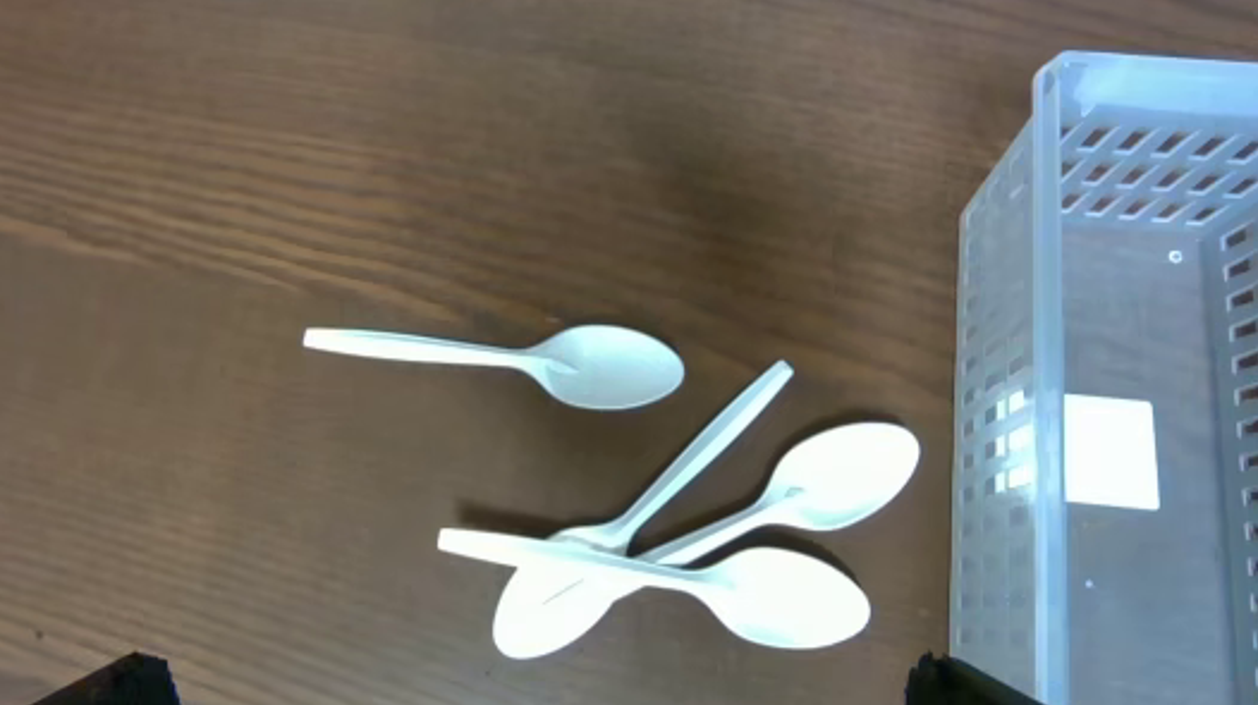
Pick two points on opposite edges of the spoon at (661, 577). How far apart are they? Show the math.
Physical size ~ 17.4 cm
Edge pixels: (438, 537), (869, 615)
Size in the image = sqrt((869 - 438)**2 + (615 - 537)**2) = 438 px
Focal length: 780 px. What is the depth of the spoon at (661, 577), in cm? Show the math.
Depth = focal length * physical size / size in the image = 780 * 17.4 / 438 = 31.0 cm
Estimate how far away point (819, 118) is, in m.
0.361
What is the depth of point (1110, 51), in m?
0.360
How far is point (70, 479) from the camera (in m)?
0.344
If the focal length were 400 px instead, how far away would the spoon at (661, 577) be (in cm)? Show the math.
Depth = focal length * physical size / size in the image = 400 * 17.4 / 438 = 15.9 cm
